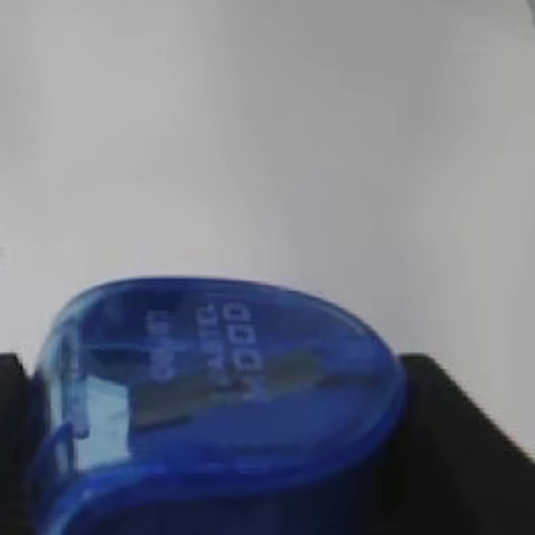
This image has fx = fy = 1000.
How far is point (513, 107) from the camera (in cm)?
27.9
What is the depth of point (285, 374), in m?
0.11
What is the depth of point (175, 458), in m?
0.10
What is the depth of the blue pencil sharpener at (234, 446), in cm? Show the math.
Physical span ≈ 3.3 cm
Endpoints: (43, 440), (379, 452)
Apparent span = √((379 − 43)² + (452 − 440)²) = 336 px
Distance = focal length × physical span / apparent span = 1000 × 3.3 / 336 = 9.8 cm
